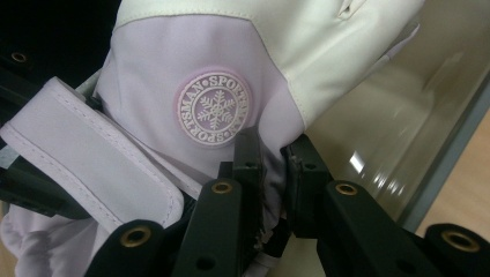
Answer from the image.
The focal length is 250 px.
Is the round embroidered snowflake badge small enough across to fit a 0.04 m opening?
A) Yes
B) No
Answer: A
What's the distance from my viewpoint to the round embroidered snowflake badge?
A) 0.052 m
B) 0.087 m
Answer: B
